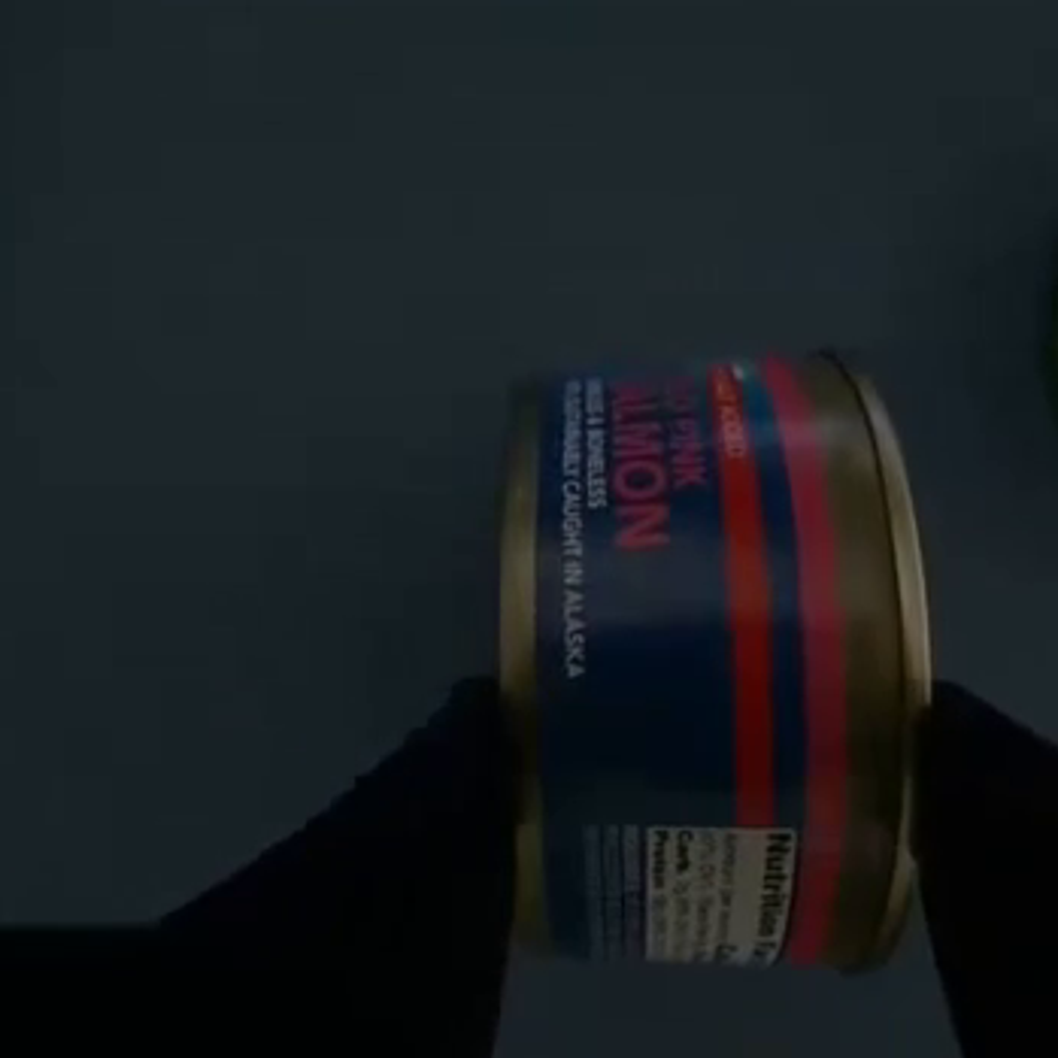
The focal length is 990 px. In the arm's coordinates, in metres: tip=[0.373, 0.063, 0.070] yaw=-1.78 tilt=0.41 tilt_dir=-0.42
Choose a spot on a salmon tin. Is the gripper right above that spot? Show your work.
Salmon tin: at (704, 653)
Going straight down, the gripper lands at: (701, 718)
Gap right in the image ≈ -0.003 m
Gap up in the image ≈ 0.008 m
Image right, in the arm's axes = (cos(yaw), sin(yaw)) = (cos(-1.78), sin(-1.78)) = (-0.208, -0.978)
Image up, in the arm's axes = (-sin(yaw), cos(yaw)) = (0.978, -0.208)
Move = gap right * image right + gap up * image up = -0.003 * (-0.208, -0.978) + 0.008 * (0.978, -0.208) = (0.008, 0.001) m
Goal = tip + move = (0.373, 0.063) + (0.008, 0.001) = (0.381, 0.064) m
Length of the move = sqrt(0.008^2 + 0.001^2) = 0.008 m
Lined up (within 0.02 m)? 0.008 < 0.02, so yes
